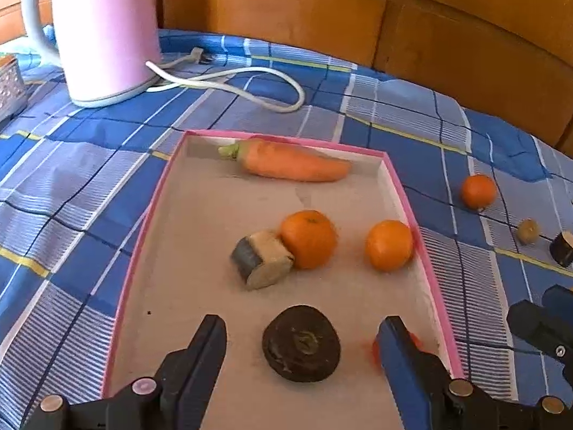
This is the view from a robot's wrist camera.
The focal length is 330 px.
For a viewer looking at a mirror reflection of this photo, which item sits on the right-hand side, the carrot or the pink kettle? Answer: The pink kettle
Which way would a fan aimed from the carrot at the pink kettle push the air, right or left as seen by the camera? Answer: Left
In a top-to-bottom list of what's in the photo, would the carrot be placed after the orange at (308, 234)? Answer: No
